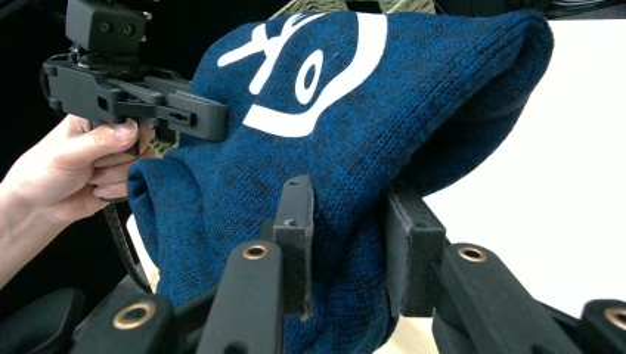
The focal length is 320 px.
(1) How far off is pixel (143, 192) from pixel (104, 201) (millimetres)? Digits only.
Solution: 98
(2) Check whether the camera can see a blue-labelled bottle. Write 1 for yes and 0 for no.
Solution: 0
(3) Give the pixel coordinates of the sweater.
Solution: (384, 117)
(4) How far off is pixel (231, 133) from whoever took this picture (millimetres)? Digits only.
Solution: 208
